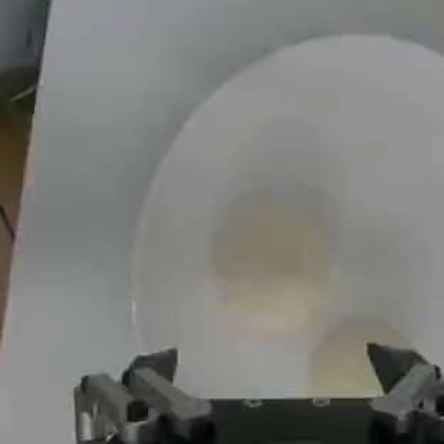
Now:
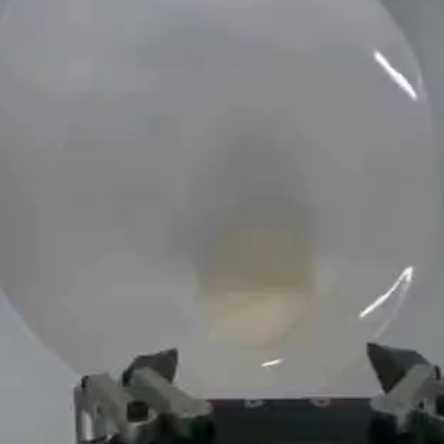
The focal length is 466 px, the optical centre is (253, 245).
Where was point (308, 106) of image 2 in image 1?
[436, 218]
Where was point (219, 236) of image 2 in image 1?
[336, 330]
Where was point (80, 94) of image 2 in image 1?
[239, 188]
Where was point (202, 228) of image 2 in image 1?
[322, 320]
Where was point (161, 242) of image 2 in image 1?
[284, 329]
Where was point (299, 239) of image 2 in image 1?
[406, 341]
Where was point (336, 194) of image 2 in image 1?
out of view
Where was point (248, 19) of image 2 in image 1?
[397, 134]
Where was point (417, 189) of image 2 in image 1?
out of view
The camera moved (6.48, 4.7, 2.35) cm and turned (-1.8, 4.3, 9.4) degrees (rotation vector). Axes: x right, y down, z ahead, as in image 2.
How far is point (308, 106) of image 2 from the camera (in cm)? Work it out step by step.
Match in image 1: (436, 218)
Lens distortion: small
With the camera's turn undone = (436, 218) rotated by (1.8, -4.3, -9.4) degrees = (390, 178)
Disparity in x = 390 - 308 = 82 px
Pixels from centre = 390 - 253 = 137 px
Depth = (focal length * move right - pixels from centre * move ahead) / disparity = (466 * 6.48 - 137 * 2.35) / 82 = (3019.68 - 321.95) / 82 = 2697.73 / 82 = 32.9 cm
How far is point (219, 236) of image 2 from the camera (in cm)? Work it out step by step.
Match in image 1: (336, 330)
Lens distortion: small
With the camera's turn undone = (336, 330) rotated by (1.8, -4.3, -9.4) degrees = (311, 303)
Disparity in x = 311 - 219 = 92 px
Pixels from centre = 311 - 253 = 58 px
Depth = (focal length * move right - pixels from centre * move ahead) / disparity = (466 * 6.48 - 58 * 2.35) / 92 = (3019.68 - 136.3) / 92 = 2883.38 / 92 = 31.3 cm
